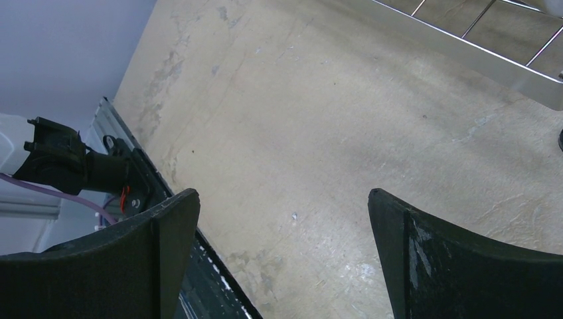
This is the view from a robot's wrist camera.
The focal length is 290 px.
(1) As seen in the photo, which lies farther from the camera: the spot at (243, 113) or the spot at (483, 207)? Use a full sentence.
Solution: Between the spot at (243, 113) and the spot at (483, 207), the one lying at greater depth is the spot at (243, 113).
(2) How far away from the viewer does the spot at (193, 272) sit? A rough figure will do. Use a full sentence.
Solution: Relative to the camera, the spot at (193, 272) sits at a depth of 337 millimeters.
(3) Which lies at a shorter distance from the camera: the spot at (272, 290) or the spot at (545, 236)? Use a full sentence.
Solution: Between the spot at (272, 290) and the spot at (545, 236), the one more in the foreground is the spot at (545, 236).
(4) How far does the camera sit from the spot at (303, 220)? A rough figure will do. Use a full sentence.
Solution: The distance between the lens and the spot at (303, 220) is 263 millimeters.
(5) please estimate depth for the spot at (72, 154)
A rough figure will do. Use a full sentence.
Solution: The z-distance from the camera to the spot at (72, 154) is 402 millimeters.
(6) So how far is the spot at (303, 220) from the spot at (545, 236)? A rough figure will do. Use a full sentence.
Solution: Taking depth into account, the spot at (303, 220) and the spot at (545, 236) are 167 millimeters apart.
